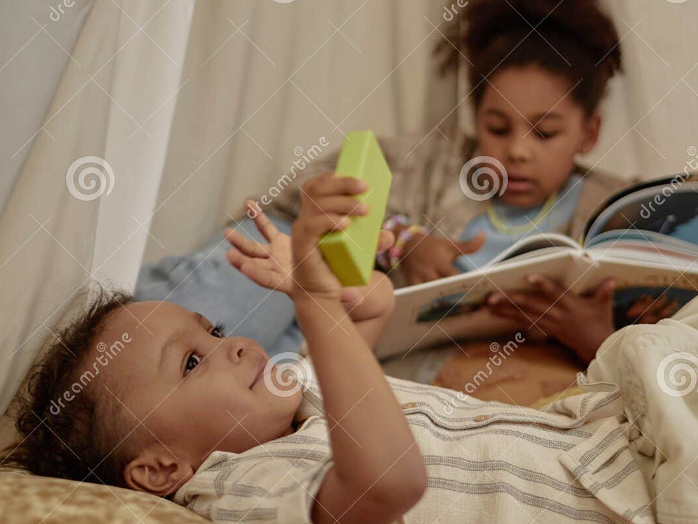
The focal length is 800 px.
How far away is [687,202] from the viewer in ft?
4.67

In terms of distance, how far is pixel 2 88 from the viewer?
1.00 metres

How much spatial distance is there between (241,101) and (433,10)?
0.41 metres

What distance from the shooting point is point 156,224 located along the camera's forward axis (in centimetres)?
151

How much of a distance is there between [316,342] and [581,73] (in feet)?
3.43

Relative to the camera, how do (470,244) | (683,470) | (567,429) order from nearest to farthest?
(683,470), (567,429), (470,244)

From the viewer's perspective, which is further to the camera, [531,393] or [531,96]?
[531,96]

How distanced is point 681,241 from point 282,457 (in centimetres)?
86

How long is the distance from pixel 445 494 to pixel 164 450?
1.06 feet

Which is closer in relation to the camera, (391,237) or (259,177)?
(391,237)

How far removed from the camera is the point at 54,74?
1047 millimetres

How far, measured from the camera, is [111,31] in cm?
113

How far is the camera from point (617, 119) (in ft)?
5.08

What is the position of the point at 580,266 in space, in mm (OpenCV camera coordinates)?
(381, 8, 1304)

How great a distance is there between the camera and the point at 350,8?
5.02 feet

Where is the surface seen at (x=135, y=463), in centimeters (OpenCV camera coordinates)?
(-24, 23, 91)

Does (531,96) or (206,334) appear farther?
(531,96)

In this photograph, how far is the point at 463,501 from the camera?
2.79 ft

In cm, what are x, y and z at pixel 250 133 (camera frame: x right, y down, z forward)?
(-18, -24, 153)

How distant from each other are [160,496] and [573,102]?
1070 millimetres

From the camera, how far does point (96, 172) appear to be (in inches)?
43.1

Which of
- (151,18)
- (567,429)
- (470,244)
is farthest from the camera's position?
(470,244)

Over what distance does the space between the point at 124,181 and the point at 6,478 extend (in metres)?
0.45
